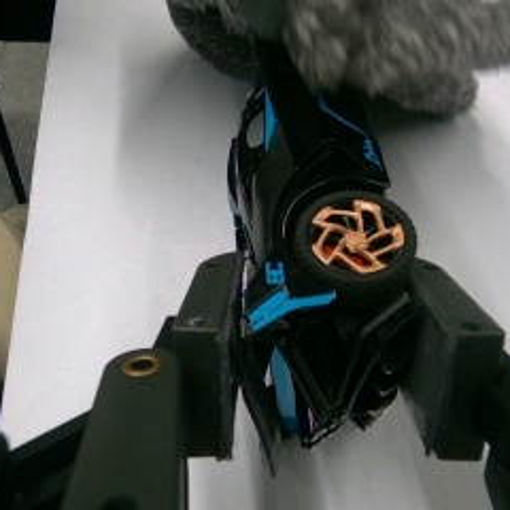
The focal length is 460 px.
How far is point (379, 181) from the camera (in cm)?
8.5
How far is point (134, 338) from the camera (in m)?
0.145
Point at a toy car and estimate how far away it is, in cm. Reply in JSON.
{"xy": [324, 234], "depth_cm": 7.5}
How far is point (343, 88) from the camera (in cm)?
9.8
